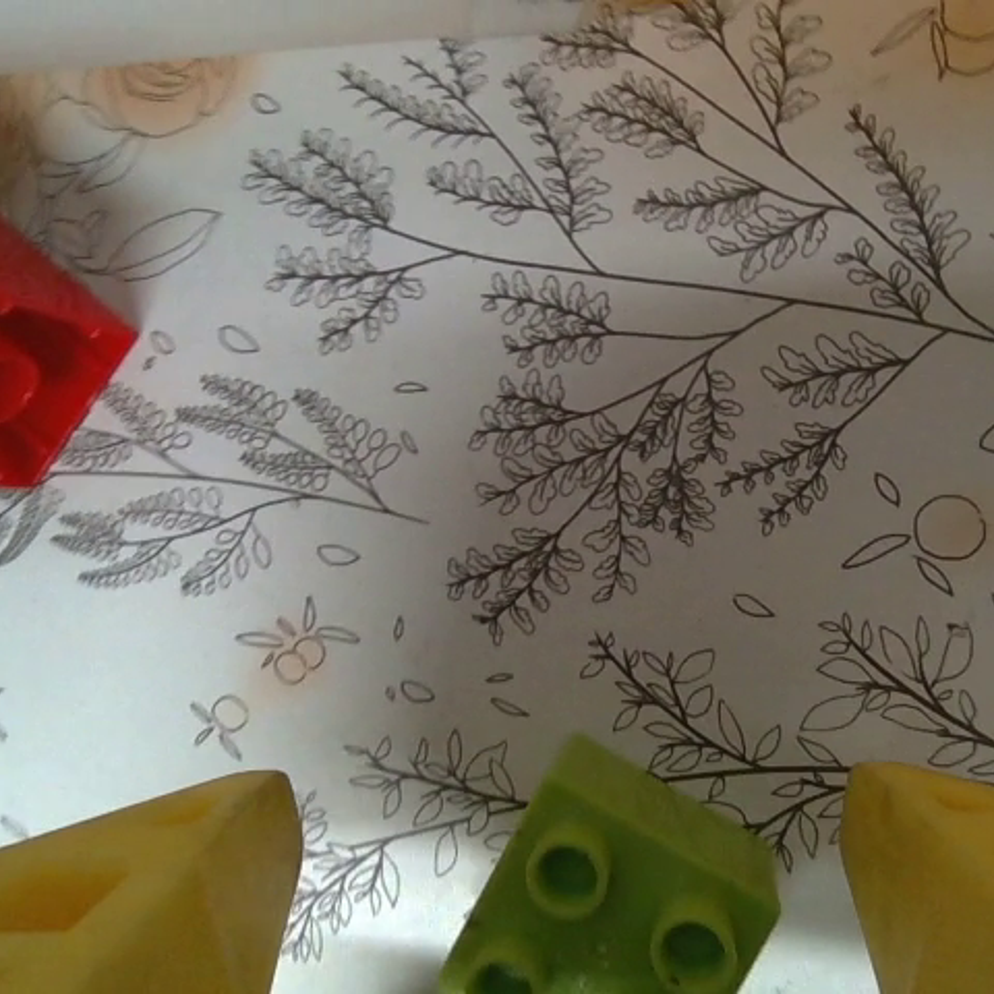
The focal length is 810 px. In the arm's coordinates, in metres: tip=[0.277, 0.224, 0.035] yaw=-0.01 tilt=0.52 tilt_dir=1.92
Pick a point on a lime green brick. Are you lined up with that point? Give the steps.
Lime green brick: at (626, 889)
Going straight down, the gripper lands at: (573, 800)
Error right in the picture ≈ 0.006 m
Error up in the picture ≈ -0.010 m
Picture right, in the arm's axes = (cos(yaw), sin(yaw)) = (cos(-0.01), sin(-0.01)) = (1.000, -0.010)
Picture up, in the arm's axes = (-sin(yaw), cos(yaw)) = (0.010, 1.000)
Move = error right · picture right + error up · picture up = 0.006 · (1.000, -0.010) + (-0.010) · (0.010, 1.000) = (0.006, -0.010) m
New position = tip + move = (0.277, 0.224) + (0.006, -0.010) = (0.283, 0.214) m
Length of the move = √(0.006² + (-0.010)²) = 0.012 m
Lined up (within 0.02 m)? 0.012 < 0.02, so yes
